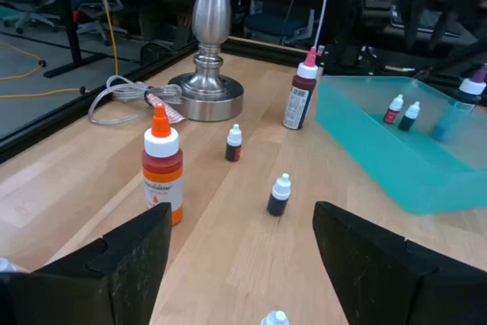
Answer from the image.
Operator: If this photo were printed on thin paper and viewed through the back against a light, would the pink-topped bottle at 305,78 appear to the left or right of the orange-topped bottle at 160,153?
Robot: Left
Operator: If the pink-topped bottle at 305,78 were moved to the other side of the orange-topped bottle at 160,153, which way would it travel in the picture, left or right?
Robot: Left
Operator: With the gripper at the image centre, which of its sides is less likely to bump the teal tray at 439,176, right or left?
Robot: Left
